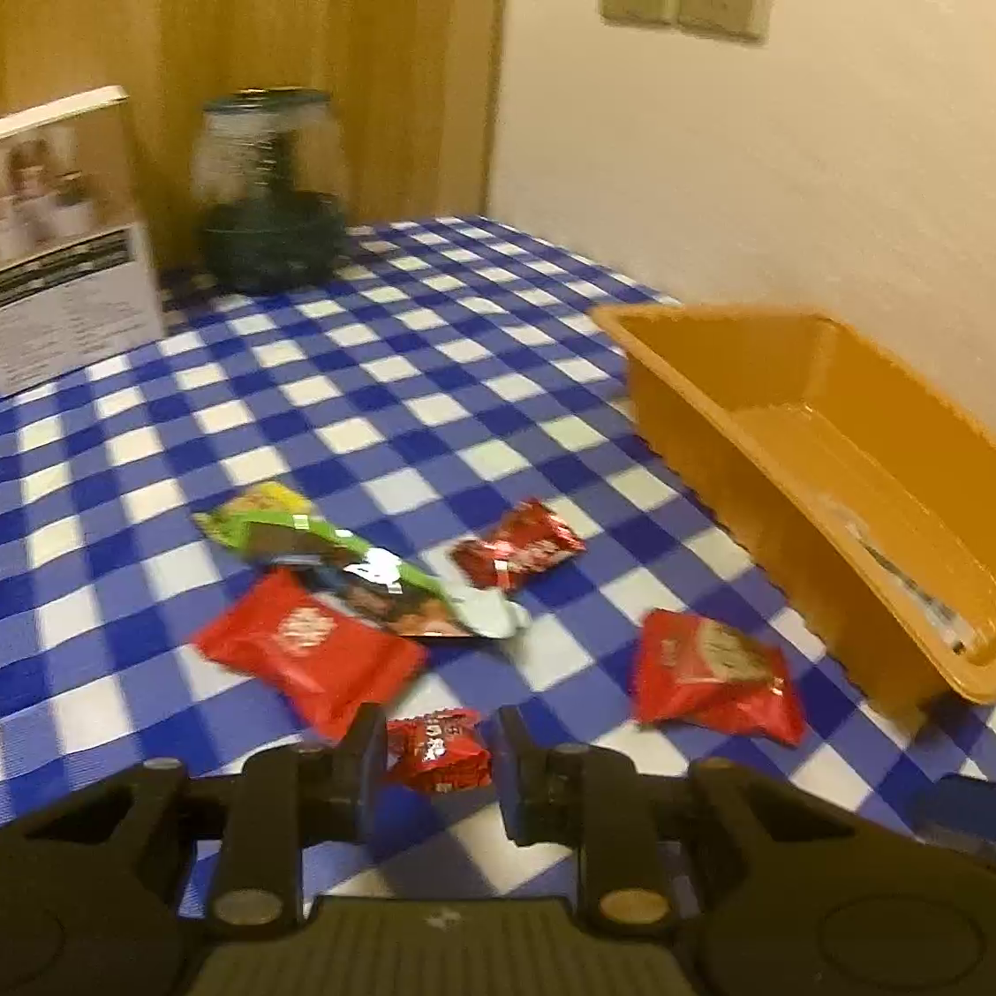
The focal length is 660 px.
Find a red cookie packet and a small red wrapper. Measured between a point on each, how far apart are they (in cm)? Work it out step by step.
Red cookie packet: at (441, 755), depth ~ 14.4 cm
Small red wrapper: at (334, 663), depth ~ 21.5 cm
Offset in the image plane ~ 3.7 cm
Depth offset = 21.5 - 14.4 = 7.1 cm
Distance = sqrt(offset in the image plane**2 + depth offset**2) = sqrt(3.7**2 + 7.1**2) = 8.0 cm
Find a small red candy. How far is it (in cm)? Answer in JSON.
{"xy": [530, 539], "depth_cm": 27.8}
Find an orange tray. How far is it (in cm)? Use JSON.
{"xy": [873, 500], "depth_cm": 33.2}
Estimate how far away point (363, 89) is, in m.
0.509
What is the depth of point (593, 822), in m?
0.078
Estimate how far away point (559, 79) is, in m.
0.511
